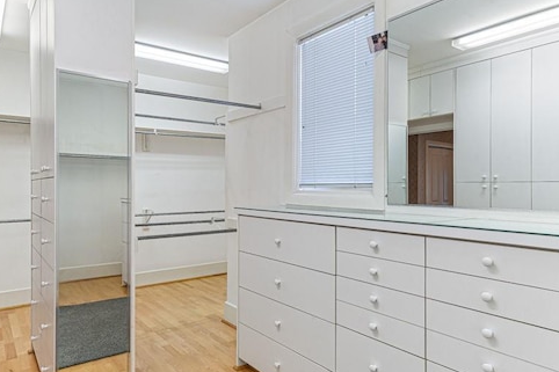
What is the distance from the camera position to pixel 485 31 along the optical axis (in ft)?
6.36

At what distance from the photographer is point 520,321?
1.29 metres

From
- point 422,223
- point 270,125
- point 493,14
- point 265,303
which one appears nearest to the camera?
point 422,223

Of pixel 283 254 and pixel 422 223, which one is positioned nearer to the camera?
pixel 422 223

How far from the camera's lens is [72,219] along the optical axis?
193 cm

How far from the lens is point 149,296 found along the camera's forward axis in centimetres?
432

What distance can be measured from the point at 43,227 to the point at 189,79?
332 cm

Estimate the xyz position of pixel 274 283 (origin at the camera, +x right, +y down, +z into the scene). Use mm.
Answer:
(-36, 595, 2278)

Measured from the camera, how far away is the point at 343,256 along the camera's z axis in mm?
1874

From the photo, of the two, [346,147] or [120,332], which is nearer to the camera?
[120,332]

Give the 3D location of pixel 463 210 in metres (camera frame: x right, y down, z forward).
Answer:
(0.91, 0.13, 1.96)

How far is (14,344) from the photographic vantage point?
2.83m

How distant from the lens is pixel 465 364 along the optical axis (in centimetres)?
142

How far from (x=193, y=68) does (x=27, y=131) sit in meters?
1.96

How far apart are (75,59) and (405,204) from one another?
6.41 ft

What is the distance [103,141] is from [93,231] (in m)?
0.50

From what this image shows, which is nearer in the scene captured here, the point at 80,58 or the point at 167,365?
the point at 80,58

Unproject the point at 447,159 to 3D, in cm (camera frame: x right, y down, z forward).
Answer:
(86, -13, 205)

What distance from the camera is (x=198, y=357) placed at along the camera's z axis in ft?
8.98

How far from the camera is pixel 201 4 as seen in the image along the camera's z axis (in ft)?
9.73

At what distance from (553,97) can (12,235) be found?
15.0 ft

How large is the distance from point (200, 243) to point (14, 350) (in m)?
2.78

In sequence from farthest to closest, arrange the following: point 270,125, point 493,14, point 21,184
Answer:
1. point 21,184
2. point 270,125
3. point 493,14
